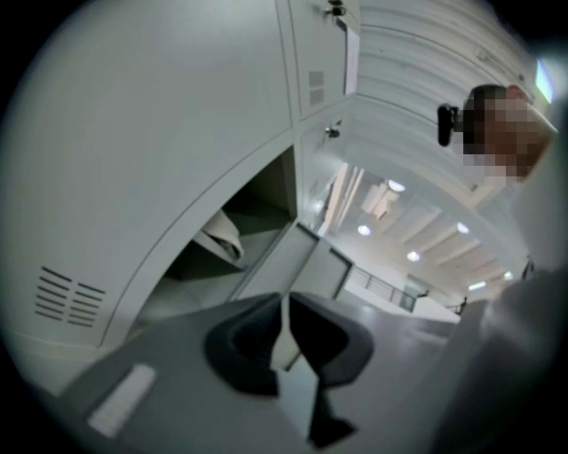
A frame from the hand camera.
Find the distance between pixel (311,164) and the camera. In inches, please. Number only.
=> 12.7
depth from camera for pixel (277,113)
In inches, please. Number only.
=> 6.0
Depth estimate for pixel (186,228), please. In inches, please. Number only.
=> 4.9
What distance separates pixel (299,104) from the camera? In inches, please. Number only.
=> 6.9
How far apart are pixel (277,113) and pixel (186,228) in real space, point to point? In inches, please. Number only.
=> 7.3
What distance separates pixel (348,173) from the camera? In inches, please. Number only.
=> 145.9
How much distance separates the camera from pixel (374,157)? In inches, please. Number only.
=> 46.4
